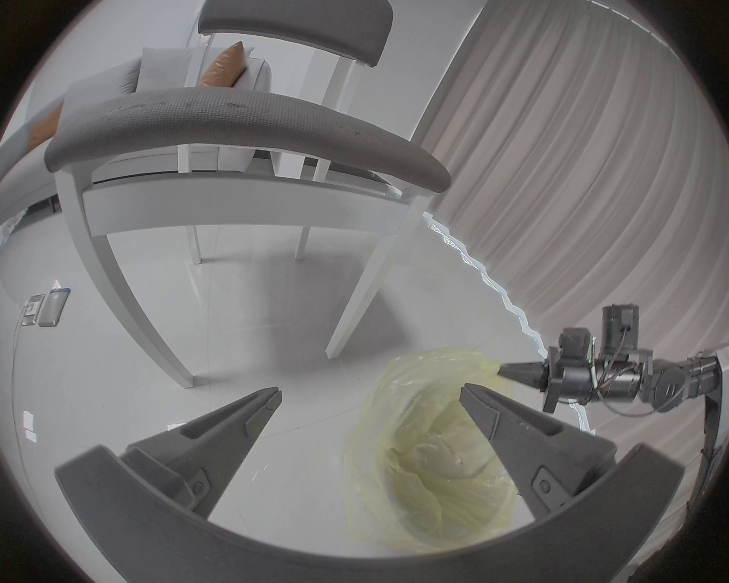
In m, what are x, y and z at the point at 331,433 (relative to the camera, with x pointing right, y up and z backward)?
(-0.069, -0.287, -0.349)

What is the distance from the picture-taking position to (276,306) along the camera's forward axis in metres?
0.505

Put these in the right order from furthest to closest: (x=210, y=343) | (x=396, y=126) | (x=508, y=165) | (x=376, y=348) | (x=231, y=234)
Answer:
1. (x=396, y=126)
2. (x=508, y=165)
3. (x=231, y=234)
4. (x=376, y=348)
5. (x=210, y=343)

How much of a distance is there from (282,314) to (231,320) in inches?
5.21

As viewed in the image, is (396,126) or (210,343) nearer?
(210,343)

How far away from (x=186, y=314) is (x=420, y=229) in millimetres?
1365

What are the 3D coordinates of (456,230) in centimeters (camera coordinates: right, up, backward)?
(70.7, 48.9, -139.9)

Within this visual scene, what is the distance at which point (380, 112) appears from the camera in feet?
4.288

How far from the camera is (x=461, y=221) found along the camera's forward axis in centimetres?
134.2

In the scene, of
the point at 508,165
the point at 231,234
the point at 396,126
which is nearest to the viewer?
the point at 231,234

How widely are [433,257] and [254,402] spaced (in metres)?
1.155

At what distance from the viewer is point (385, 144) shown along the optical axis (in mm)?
126

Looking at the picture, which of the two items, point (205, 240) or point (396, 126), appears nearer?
point (205, 240)

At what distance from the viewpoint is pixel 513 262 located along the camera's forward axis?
1069 millimetres

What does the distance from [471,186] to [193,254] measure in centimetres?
167.7

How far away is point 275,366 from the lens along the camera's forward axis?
39.9 centimetres

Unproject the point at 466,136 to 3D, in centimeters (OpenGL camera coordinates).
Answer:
(77.7, 120.1, -115.1)

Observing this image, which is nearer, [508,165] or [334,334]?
[334,334]

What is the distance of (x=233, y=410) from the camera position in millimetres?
62

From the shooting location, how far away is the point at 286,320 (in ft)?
1.599

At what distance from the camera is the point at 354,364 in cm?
48.0

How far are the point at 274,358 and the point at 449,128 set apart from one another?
1.961 metres

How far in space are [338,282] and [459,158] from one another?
1441mm
